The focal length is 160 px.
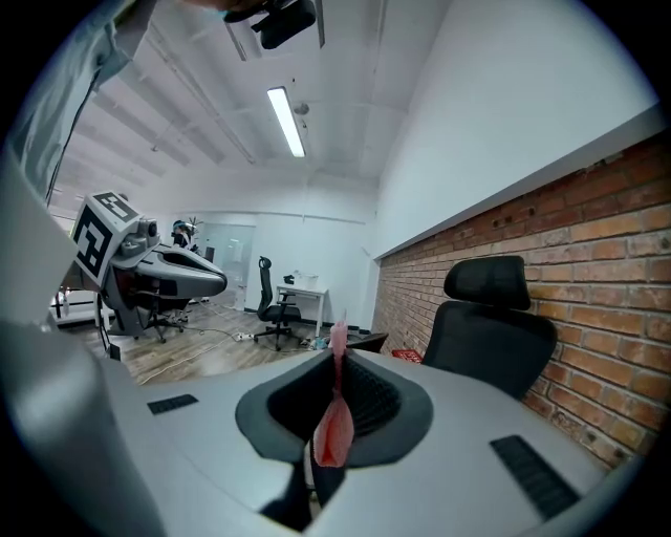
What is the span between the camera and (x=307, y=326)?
9.673 ft

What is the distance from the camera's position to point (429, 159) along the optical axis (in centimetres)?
98.9

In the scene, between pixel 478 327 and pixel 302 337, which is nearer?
pixel 478 327

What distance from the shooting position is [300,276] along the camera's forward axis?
2.734m

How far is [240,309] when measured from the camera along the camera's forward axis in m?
3.186

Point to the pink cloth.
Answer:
[332,419]

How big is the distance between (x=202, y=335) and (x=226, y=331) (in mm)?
367

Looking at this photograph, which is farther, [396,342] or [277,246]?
[277,246]

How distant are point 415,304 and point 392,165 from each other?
6.950 ft

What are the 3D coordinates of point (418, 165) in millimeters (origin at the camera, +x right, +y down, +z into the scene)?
(716, -937, 1184)

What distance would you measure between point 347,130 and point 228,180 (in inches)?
122.75

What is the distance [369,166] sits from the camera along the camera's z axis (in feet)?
9.461

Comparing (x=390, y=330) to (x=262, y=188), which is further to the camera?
(x=262, y=188)

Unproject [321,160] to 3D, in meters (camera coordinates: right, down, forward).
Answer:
(-0.384, -2.393, 3.085)

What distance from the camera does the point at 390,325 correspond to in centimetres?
190.0

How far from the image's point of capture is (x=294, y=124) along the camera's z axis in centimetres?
166.6

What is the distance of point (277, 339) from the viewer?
1989mm

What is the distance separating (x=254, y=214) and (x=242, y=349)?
9.210ft
